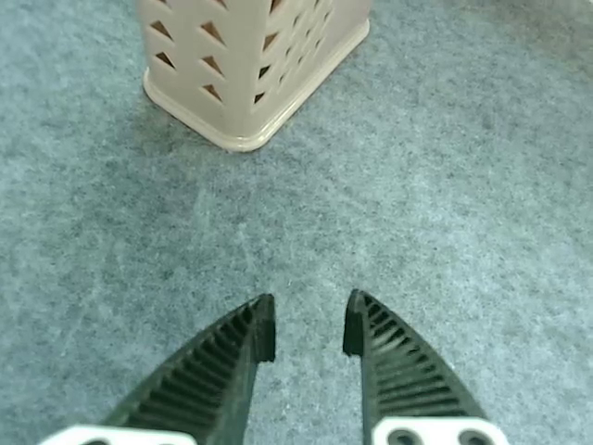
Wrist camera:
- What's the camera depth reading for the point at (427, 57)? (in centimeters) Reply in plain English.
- I'd estimate 26.9 cm.
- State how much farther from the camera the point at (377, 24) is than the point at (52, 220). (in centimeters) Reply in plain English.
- The point at (377, 24) is farther by 10.0 cm.
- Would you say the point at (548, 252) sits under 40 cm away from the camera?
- Yes.
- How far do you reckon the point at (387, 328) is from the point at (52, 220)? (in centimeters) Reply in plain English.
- Roughly 14.7 cm in a straight line.
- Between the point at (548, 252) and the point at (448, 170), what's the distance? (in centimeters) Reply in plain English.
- Looks like 6.6 cm.
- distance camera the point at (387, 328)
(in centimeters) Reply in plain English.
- I'd say 10.3 cm.
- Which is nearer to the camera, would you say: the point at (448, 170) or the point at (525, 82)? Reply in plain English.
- The point at (448, 170).
